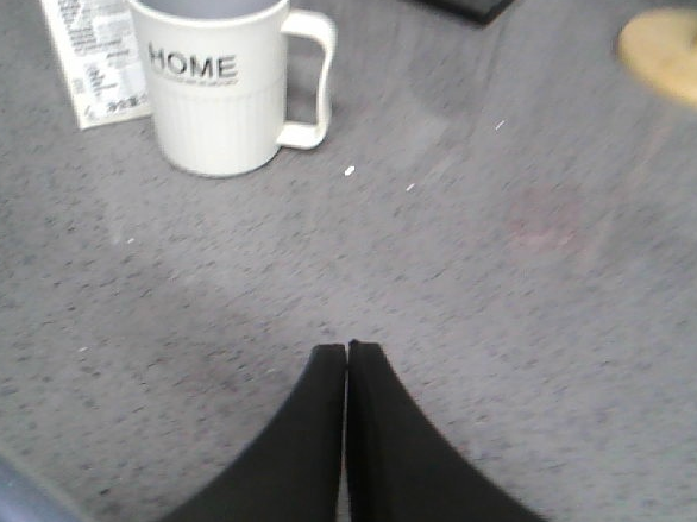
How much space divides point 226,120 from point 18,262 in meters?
0.125

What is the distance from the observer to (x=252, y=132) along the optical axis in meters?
0.328

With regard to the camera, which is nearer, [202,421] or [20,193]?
[202,421]

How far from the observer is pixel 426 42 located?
480mm

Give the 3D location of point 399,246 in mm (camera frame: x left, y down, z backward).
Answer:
(-28, -8, -322)

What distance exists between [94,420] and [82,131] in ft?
0.633

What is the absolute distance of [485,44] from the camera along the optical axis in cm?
48.9

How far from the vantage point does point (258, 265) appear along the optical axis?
30.3 cm

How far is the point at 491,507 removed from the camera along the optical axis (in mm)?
64

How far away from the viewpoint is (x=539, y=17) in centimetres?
53.3

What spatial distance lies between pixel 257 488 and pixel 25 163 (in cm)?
32.8

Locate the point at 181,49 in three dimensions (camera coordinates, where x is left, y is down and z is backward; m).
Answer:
(0.080, -0.102, -0.280)

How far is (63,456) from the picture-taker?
0.230 metres

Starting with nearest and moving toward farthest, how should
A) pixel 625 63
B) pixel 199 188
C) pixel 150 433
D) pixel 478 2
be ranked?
pixel 150 433
pixel 199 188
pixel 625 63
pixel 478 2

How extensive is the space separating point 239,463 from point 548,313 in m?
0.256

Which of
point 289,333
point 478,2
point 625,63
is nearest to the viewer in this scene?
point 289,333

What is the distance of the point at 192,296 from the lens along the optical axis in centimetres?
28.6

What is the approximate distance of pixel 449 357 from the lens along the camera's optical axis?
0.277 meters

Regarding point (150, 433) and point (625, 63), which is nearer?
point (150, 433)

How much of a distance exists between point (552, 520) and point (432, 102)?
0.940ft

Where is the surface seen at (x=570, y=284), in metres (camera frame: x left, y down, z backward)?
(-0.119, 0.013, -0.316)

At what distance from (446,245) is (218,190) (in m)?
0.134

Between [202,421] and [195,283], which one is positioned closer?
[202,421]
